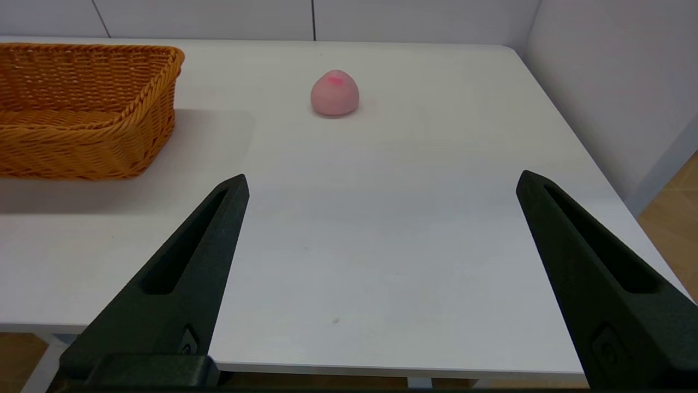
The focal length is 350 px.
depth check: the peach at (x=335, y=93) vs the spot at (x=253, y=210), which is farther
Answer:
the peach at (x=335, y=93)
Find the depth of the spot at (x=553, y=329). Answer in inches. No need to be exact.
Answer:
around 10 inches
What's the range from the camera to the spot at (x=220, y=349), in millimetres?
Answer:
around 251 millimetres
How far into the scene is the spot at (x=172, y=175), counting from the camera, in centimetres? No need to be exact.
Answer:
around 39 centimetres
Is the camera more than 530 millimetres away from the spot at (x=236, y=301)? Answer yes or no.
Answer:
no
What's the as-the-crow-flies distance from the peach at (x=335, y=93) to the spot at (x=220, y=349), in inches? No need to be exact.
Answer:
around 13 inches
